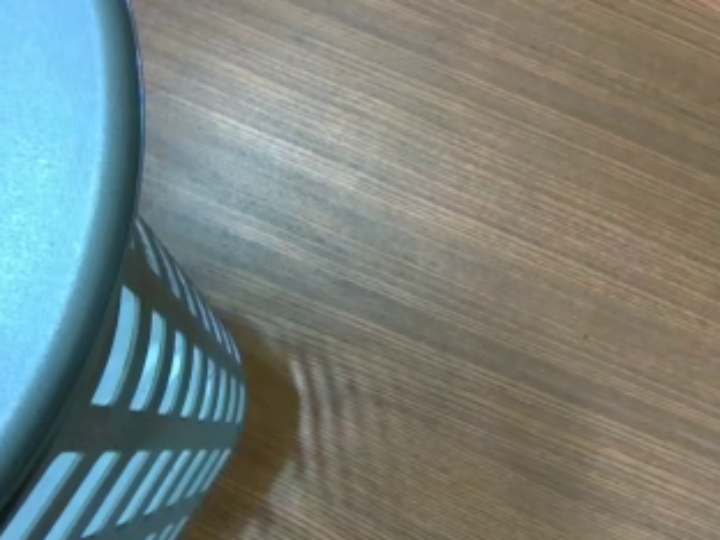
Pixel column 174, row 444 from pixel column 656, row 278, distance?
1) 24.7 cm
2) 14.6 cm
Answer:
1
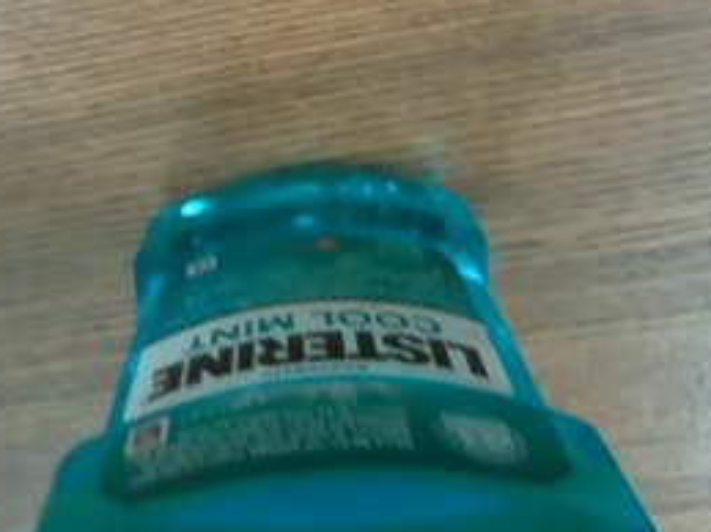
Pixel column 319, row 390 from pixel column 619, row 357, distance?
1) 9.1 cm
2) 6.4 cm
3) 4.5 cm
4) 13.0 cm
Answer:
4
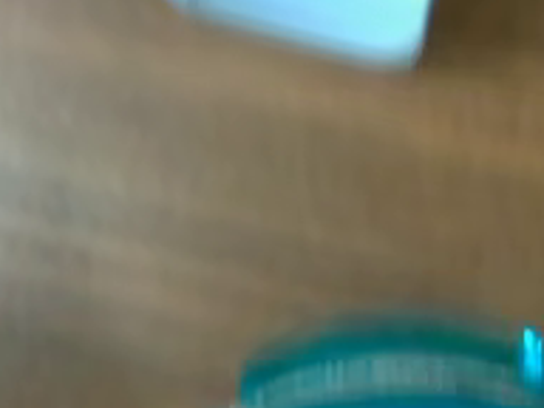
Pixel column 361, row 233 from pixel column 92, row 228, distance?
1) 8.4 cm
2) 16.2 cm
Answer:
1
